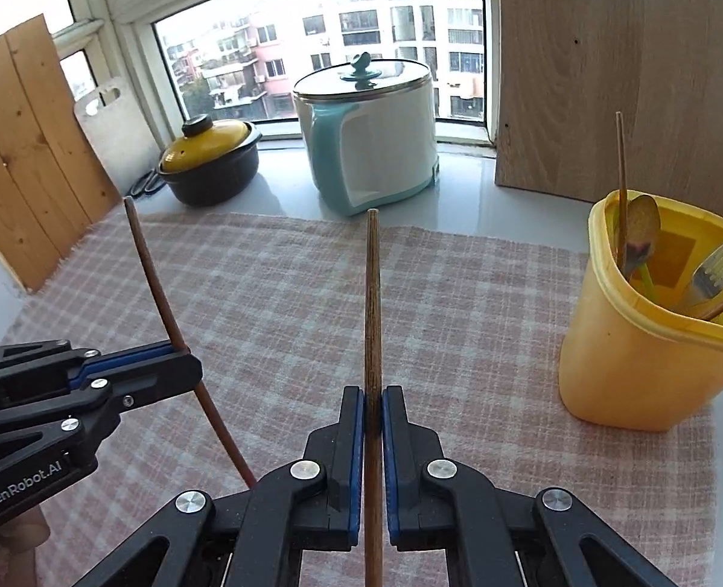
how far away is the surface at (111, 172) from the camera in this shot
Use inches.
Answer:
22.7 inches from the camera.
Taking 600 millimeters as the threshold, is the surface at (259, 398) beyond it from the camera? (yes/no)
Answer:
No
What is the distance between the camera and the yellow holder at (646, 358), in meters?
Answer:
Estimated at 0.153 meters.
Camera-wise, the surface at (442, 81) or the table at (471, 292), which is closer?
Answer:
The table at (471, 292).
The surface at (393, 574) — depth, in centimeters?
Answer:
It's roughly 18.8 centimeters from the lens.
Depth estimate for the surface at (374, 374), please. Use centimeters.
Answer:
Estimated at 12.4 centimeters.
